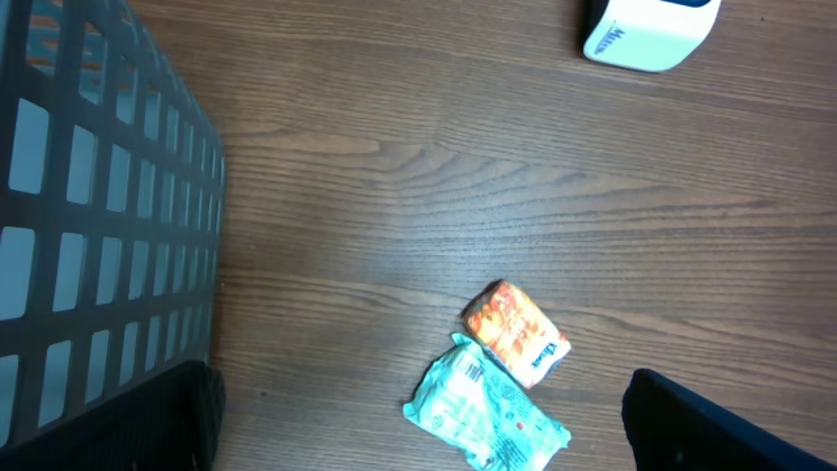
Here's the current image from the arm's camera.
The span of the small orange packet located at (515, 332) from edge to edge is 2.0 in.
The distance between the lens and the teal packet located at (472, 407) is 13.2 in.
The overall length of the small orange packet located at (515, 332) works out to 3.2 in.
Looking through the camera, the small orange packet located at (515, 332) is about 13.3 in away.
